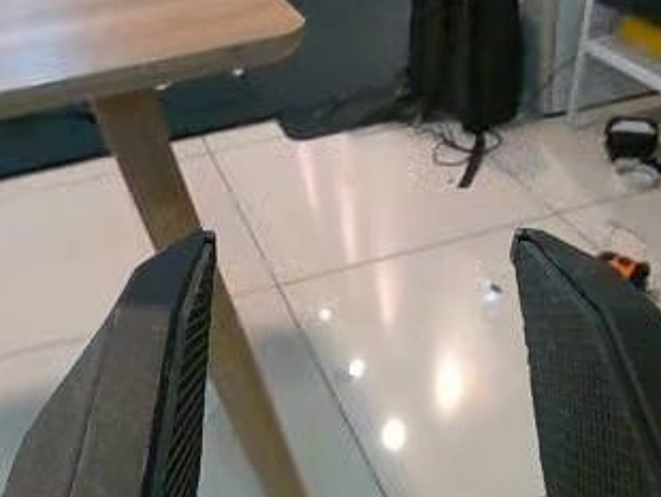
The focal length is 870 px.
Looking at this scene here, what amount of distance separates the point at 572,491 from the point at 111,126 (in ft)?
1.963

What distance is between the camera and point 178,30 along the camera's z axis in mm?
573

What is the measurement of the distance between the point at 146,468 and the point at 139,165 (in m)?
0.615

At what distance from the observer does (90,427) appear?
7.4cm

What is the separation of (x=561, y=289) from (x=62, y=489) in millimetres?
54

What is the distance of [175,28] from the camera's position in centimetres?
57.3

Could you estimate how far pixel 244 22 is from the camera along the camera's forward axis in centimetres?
57.5

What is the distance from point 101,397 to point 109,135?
0.599 meters

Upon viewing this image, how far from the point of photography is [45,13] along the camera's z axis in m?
0.626

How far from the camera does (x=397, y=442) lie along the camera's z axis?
3.730ft

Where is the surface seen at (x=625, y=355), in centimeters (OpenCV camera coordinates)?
(2.7, 0.9, 8.2)

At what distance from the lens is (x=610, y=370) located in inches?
3.24

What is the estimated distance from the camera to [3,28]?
1.996 ft

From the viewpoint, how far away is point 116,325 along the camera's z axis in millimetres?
90

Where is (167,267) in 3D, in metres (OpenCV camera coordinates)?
(-0.019, 0.002, 0.101)

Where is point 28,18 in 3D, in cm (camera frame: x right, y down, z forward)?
(-22.6, -17.2, 62.1)
